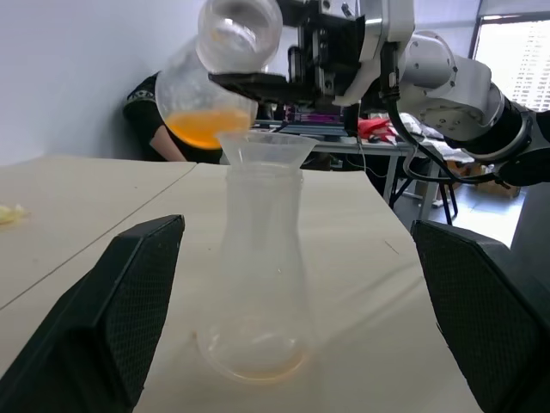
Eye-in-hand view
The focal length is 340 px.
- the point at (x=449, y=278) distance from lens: 8 centimeters
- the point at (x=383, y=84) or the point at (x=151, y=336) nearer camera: The point at (x=151, y=336)
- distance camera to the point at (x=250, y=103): 28 centimeters
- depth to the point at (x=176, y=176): 69 centimeters
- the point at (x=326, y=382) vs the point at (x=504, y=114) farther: The point at (x=504, y=114)
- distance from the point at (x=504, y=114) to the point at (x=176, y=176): 56 centimeters
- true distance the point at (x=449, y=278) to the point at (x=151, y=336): 7 centimeters
